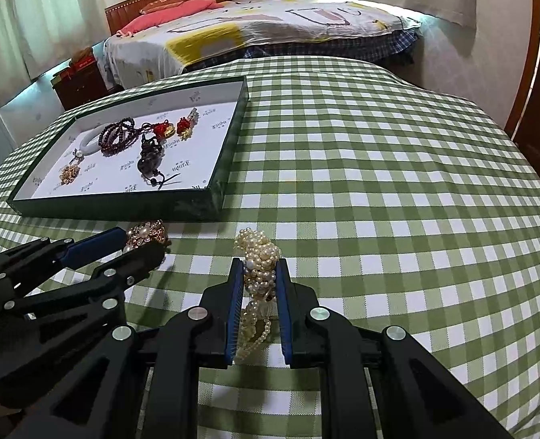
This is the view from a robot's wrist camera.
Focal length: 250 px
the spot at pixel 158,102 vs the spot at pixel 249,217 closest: the spot at pixel 249,217
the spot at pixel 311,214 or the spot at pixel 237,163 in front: the spot at pixel 311,214
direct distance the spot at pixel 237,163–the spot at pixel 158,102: 20 cm
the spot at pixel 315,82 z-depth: 33 cm
